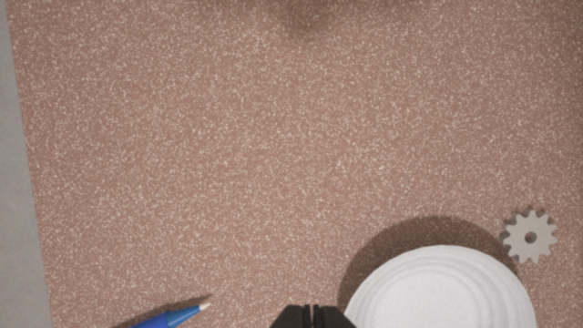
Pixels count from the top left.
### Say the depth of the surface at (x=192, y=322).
34.0cm

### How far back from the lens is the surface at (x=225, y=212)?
32.8cm

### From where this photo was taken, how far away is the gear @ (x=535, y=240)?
33.1cm

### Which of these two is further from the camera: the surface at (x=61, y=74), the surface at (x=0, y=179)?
The surface at (x=0, y=179)

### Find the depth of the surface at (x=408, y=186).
32.9cm

